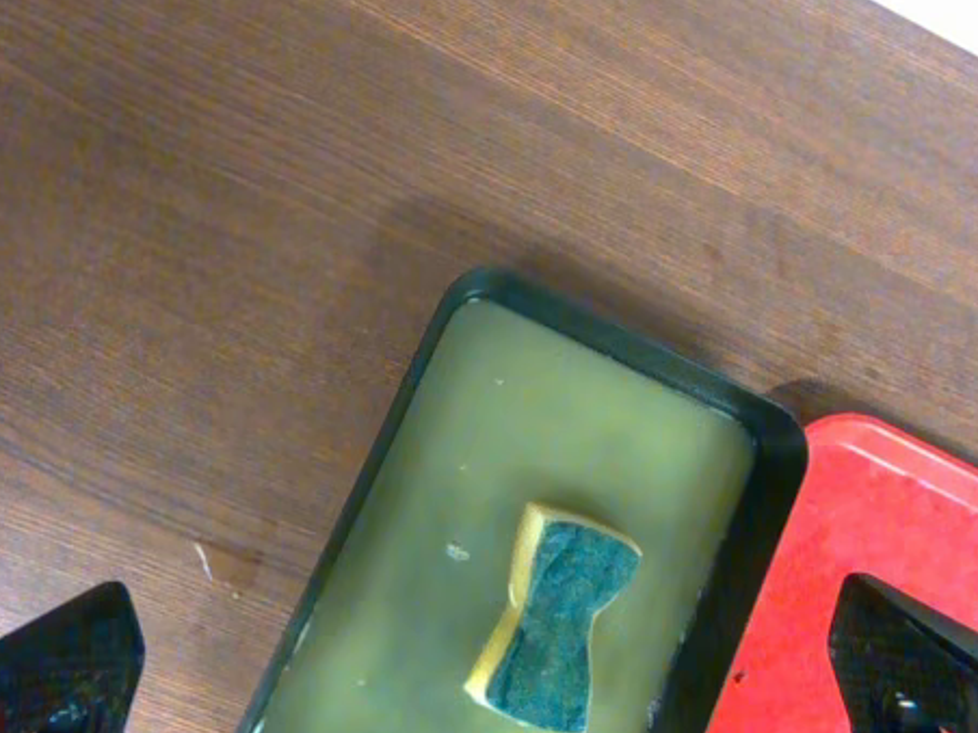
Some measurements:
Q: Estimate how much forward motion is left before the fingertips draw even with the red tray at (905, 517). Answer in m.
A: Close to 0.234 metres.
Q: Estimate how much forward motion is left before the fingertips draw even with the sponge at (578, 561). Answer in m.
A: Close to 0.177 metres.
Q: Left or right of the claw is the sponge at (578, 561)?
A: Right.
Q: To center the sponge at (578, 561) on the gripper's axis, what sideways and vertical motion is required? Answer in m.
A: To line the gripper up with the sponge at (578, 561) in its own frame, it should move 0.040 metres to the right and 0.146 metres down.
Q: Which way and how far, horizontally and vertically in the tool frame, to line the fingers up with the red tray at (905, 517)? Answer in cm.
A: Move 22.5 centimetres to the right and 16.7 centimetres down.
